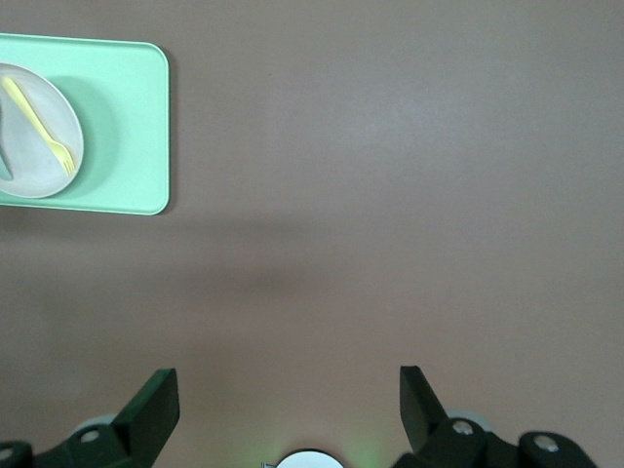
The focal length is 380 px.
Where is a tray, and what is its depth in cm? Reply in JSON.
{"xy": [113, 82], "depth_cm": 58.9}
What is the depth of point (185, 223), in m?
0.626
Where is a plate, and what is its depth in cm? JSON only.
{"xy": [40, 177], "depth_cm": 61.9}
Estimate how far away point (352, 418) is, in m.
0.678
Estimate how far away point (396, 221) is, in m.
0.609
